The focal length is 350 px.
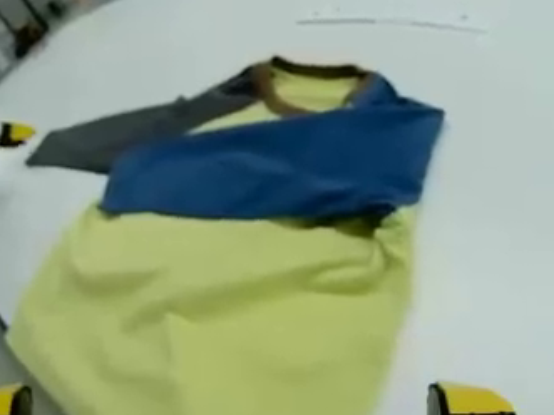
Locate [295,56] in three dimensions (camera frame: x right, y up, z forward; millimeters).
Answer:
(29, 202, 445)

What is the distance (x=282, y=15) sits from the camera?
549 millimetres

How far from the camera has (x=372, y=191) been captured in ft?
0.834

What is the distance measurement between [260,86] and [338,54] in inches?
4.57

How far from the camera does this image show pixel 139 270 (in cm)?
27.8

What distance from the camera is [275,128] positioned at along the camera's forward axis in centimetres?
33.6

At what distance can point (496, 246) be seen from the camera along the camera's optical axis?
21.8 centimetres

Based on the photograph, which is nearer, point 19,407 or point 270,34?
point 19,407

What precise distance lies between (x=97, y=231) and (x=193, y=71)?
0.300 metres

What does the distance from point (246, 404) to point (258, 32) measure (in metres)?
0.525

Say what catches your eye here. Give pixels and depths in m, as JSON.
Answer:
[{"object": "brown collar", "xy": [297, 84], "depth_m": 0.387}, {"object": "yellow shirt", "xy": [216, 318], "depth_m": 0.243}, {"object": "grey sleeve", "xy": [124, 134], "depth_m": 0.446}, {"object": "blue sleeve", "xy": [283, 164], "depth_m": 0.309}]

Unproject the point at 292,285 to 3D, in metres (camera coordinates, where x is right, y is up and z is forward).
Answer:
(0.011, -0.053, 0.242)

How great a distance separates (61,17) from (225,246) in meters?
5.614

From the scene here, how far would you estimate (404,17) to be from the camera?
0.442 meters

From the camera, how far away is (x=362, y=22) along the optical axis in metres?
0.459

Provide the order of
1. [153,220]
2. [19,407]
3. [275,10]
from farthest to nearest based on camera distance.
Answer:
[275,10] → [153,220] → [19,407]

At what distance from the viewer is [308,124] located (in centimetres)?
32.3

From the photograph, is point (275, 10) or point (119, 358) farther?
point (275, 10)
